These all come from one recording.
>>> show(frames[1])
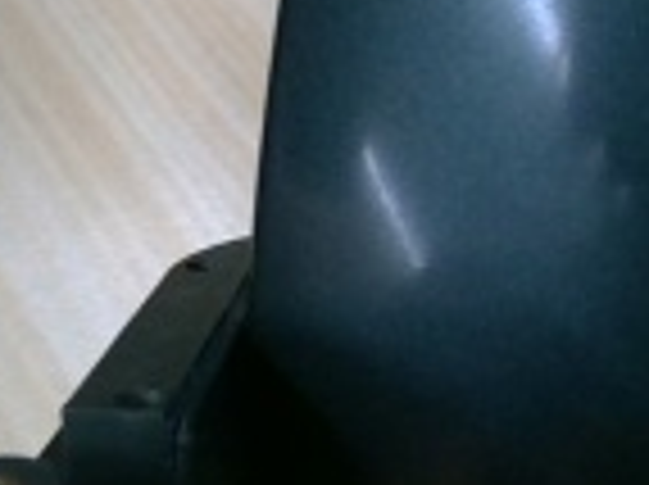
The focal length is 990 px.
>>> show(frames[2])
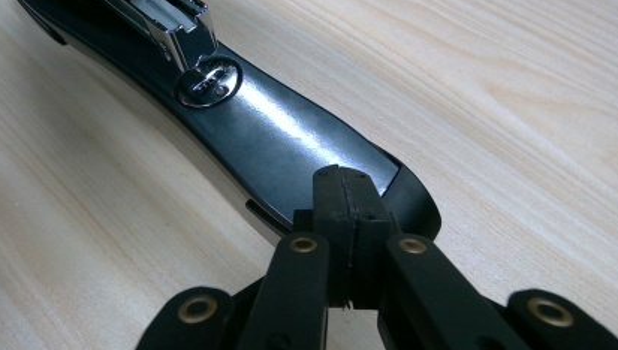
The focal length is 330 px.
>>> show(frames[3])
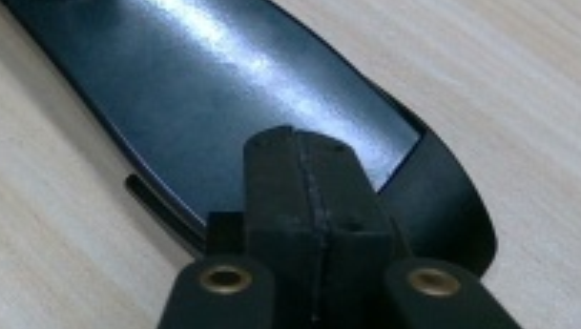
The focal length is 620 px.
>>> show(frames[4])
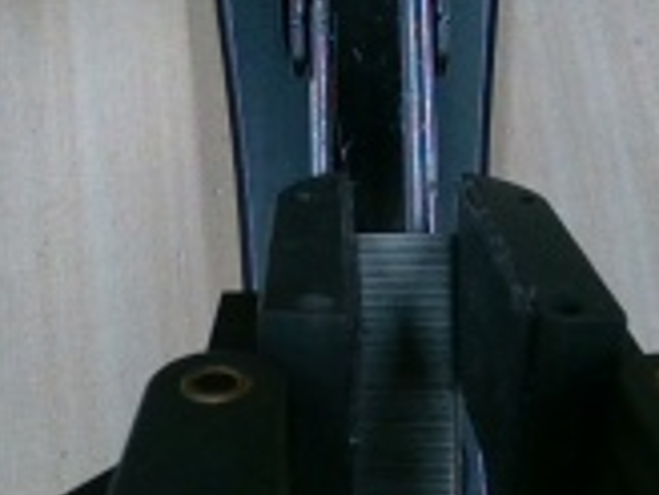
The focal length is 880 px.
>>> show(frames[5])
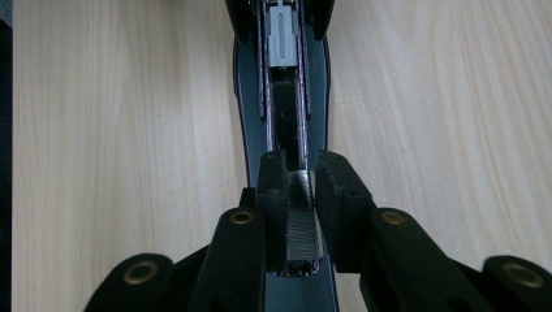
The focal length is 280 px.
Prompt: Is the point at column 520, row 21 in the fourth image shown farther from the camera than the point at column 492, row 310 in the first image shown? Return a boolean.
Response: true

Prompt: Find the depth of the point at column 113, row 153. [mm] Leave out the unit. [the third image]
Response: 133

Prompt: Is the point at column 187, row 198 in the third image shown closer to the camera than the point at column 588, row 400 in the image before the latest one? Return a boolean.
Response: false

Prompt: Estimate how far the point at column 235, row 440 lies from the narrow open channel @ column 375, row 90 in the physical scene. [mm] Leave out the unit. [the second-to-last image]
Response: 56

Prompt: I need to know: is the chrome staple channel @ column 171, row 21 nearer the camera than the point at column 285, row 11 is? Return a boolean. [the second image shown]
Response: true

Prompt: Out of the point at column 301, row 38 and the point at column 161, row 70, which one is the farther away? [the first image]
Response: point at column 161, row 70

